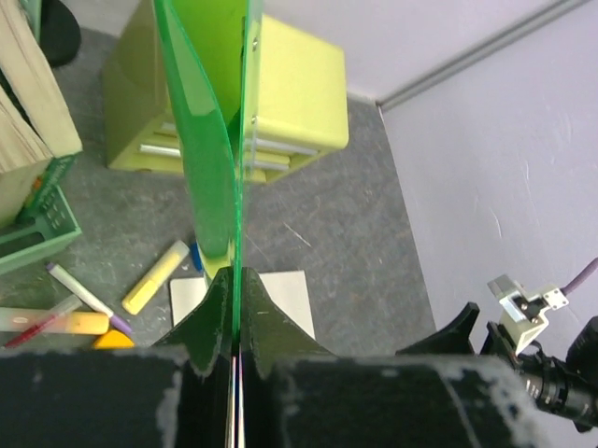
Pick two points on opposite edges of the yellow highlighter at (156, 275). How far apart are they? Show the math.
True size ≈ 11.8 cm
Edge pixels: (127, 311), (184, 243)
Apparent size = √((184 - 127)² + (311 - 243)²) = 89 px
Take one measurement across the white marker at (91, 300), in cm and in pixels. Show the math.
True size ≈ 12.3 cm
Edge pixels: (48, 264), (130, 333)
Apparent size = √((130 - 48)² + (333 - 264)²) = 107 px
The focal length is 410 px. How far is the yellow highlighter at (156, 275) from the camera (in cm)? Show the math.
Distance = focal length × true size / apparent size = 410 × 11.8 / 89 = 54.4 cm
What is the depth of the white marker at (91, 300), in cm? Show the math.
Distance = focal length × true size / apparent size = 410 × 12.3 / 107 = 47.1 cm
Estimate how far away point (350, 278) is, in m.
0.762
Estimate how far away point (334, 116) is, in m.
0.538
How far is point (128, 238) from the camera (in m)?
0.522
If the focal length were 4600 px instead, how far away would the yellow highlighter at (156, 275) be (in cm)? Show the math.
Distance = focal length × true size / apparent size = 4600 × 11.8 / 89 = 609.9 cm
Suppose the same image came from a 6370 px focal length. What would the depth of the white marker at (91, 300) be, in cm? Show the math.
Distance = focal length × true size / apparent size = 6370 × 12.3 / 107 = 732.3 cm
